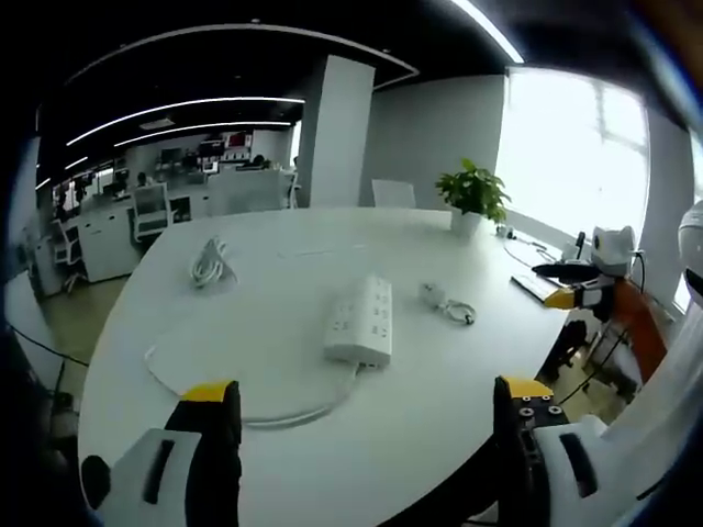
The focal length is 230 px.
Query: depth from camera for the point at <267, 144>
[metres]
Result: approximately 5.190 metres
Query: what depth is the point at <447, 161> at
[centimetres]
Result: approximately 238.7 centimetres
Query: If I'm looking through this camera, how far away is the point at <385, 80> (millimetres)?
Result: approximately 2579 millimetres
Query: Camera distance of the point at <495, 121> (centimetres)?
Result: approximately 171.0 centimetres
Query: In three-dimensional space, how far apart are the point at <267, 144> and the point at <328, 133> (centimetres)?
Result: approximately 397.9 centimetres
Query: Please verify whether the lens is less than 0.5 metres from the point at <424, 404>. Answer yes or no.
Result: yes
